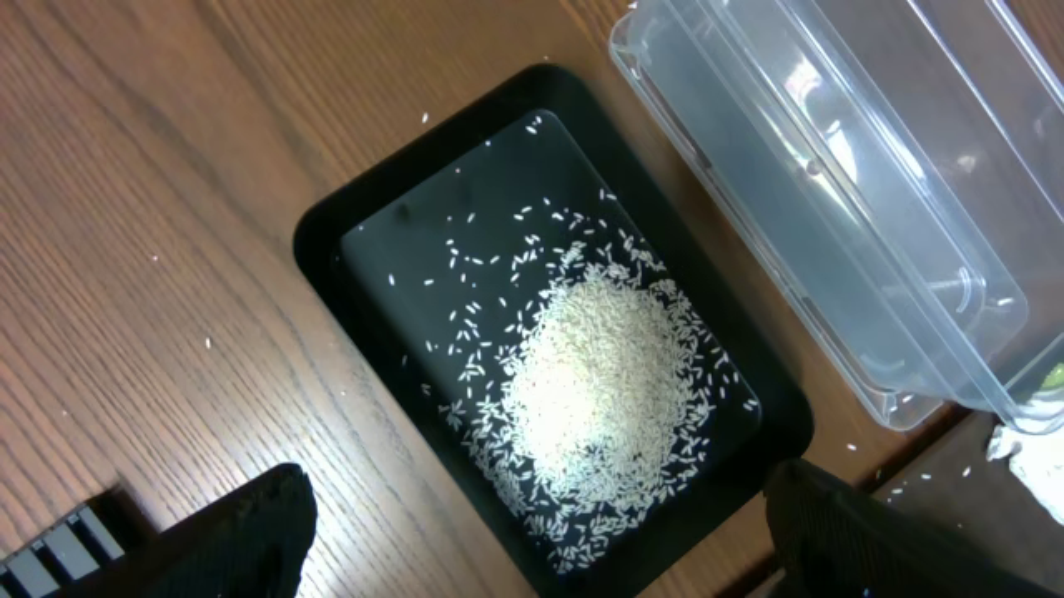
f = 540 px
Prompt: Estimate the physical length of the black tray @ (453, 176) from the picture.
Response: approximately 29.0 cm

Prompt: how wide would u say the black tray @ (453, 176) is
Response: approximately 19.7 cm

Prompt: Find the depth of the black tray @ (453, 176).
Response: approximately 33.0 cm

